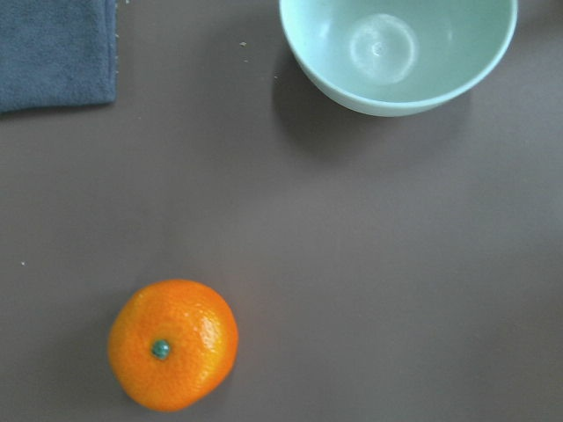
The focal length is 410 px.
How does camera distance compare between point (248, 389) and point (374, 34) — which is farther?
point (374, 34)

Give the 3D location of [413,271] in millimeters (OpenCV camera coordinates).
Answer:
(85, 40, 265)

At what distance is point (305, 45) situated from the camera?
0.261 metres

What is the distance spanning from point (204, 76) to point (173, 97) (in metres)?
0.027

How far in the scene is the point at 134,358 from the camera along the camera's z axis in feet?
0.700

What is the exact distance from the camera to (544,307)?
25.6 centimetres

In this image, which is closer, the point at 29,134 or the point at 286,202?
the point at 286,202

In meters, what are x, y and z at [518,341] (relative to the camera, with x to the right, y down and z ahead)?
(0.148, 0.083, 0.254)

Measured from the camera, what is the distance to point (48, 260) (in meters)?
0.283

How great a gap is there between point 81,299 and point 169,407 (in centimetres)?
10.7

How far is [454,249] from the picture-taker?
10.45 inches

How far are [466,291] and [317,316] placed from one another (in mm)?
97

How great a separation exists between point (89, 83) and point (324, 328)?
0.771 feet

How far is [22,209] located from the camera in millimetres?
291

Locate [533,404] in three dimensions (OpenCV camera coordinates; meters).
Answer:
(0.153, 0.119, 0.247)

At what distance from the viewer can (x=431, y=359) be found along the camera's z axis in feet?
0.837

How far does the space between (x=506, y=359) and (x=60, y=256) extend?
0.989 feet

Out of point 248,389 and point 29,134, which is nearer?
point 248,389

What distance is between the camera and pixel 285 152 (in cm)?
28.4

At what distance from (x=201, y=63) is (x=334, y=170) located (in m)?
0.126

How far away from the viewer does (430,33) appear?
279 millimetres
